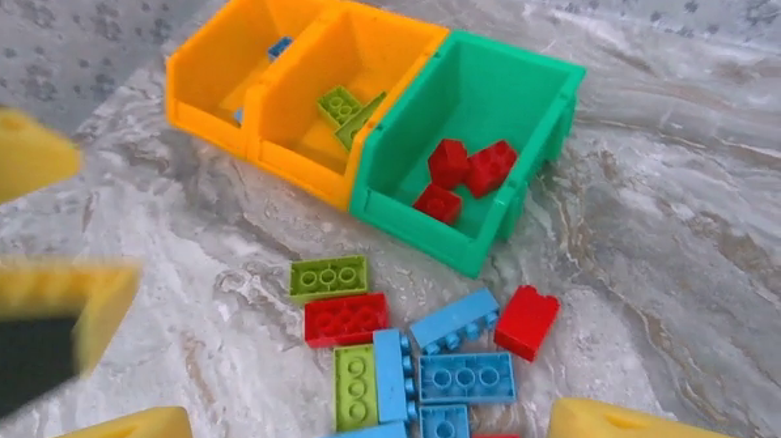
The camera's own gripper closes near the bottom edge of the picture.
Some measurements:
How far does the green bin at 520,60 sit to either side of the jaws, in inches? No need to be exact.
5 in to the right
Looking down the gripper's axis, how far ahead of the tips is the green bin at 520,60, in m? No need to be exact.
roughly 0.37 m
